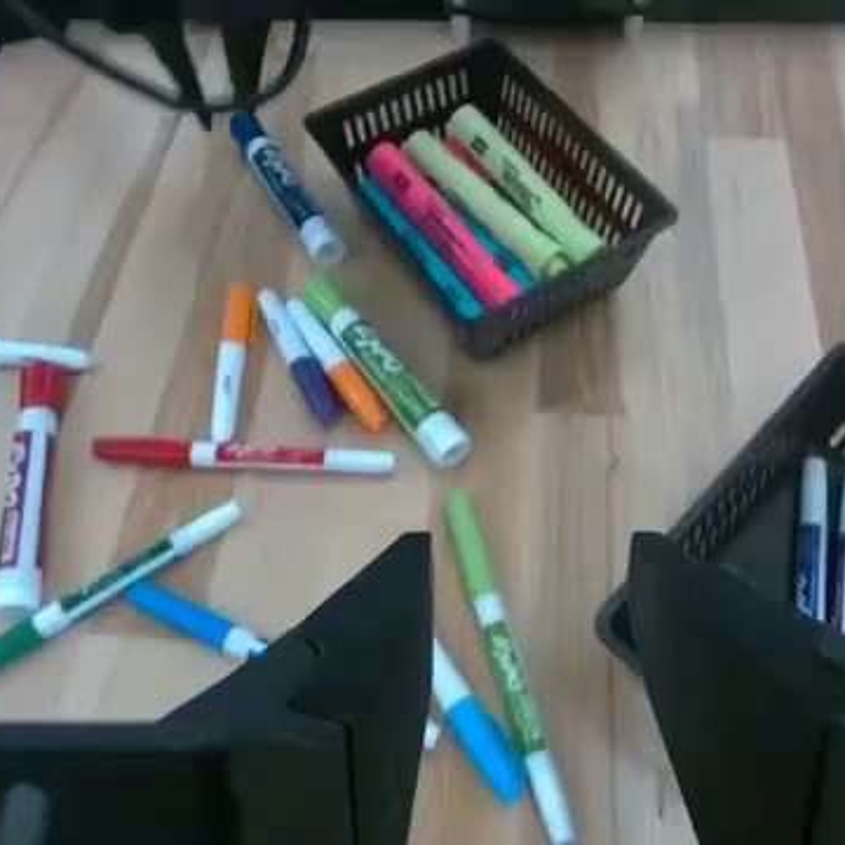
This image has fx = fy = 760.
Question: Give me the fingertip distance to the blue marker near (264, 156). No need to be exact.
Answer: approximately 14 inches

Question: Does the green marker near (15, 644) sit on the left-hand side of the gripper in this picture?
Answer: yes

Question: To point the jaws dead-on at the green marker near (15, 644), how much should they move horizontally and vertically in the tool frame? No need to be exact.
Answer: 7 inches left; 5 inches down

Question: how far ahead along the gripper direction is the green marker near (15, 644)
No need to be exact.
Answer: approximately 6 inches

